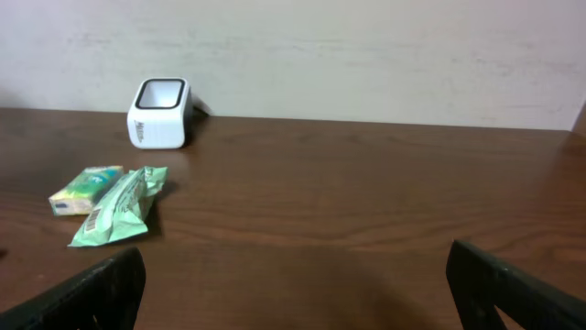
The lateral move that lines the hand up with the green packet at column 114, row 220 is 17.8 cm to the left.
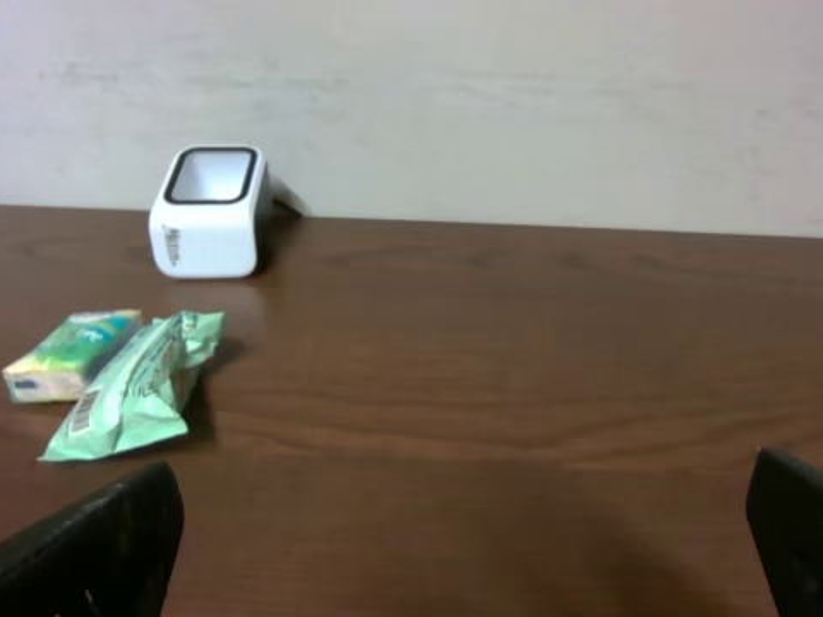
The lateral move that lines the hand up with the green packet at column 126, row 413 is 17.8 cm to the left.
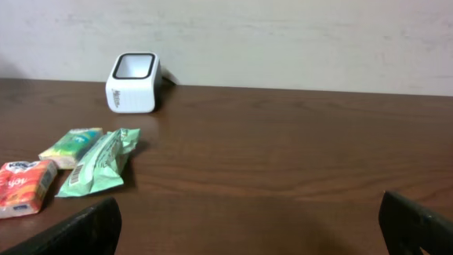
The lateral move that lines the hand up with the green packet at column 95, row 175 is 17.8 cm to the left.
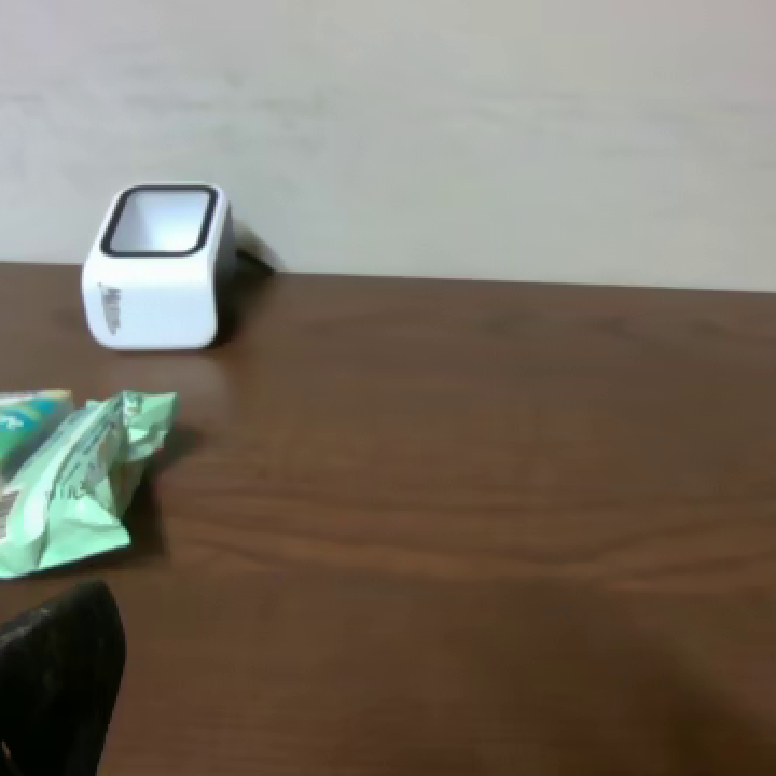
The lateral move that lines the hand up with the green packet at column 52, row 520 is 17.8 cm to the left.
